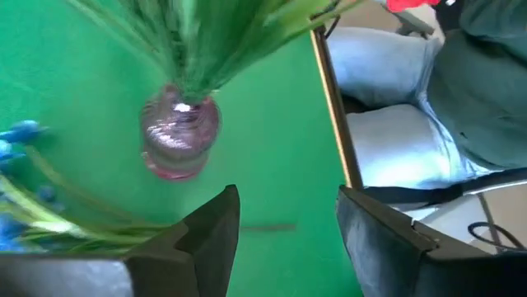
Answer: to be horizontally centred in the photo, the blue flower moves right.
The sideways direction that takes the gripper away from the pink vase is right.
